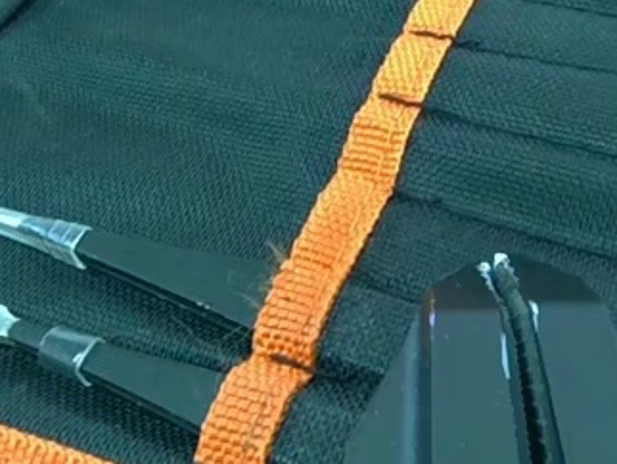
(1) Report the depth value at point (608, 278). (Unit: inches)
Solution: ~4.0 inches
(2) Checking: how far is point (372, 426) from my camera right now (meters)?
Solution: ~0.067 meters
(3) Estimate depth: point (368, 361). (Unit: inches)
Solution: ~4.0 inches
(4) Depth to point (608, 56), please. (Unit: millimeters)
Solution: ~124 millimeters
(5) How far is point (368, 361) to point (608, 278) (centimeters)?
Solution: ~3.6 centimeters
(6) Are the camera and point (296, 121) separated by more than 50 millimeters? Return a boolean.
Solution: True
